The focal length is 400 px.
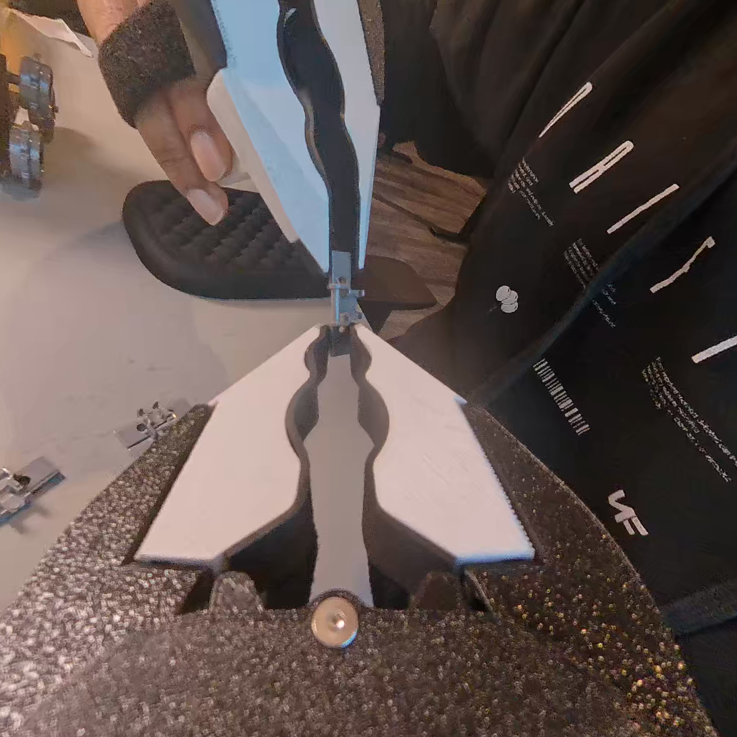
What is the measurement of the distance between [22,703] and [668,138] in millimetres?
309

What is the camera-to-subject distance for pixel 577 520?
72mm

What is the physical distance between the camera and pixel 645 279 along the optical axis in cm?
21.3

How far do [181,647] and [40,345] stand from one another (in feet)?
0.701

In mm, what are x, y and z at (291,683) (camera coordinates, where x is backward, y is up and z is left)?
(-46, -37, 9)

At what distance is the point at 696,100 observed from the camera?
216 mm

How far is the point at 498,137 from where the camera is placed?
12.60 inches

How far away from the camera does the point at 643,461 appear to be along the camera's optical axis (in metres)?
0.204

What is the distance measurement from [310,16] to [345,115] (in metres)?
0.033

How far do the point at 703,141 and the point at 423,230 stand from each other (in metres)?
2.515

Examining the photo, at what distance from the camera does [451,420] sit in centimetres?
9.3

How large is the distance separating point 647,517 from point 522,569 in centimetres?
18.2

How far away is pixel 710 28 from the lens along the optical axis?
0.736 ft

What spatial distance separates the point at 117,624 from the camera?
0.174ft

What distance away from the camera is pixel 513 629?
0.173ft

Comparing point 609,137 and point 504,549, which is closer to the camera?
point 504,549

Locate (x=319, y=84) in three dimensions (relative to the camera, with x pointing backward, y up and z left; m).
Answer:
(-0.144, 0.103, 0.018)

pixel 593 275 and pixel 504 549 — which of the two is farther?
pixel 593 275

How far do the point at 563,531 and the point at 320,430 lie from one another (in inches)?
7.49

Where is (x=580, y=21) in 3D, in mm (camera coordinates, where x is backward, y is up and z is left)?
(-265, 223, -136)
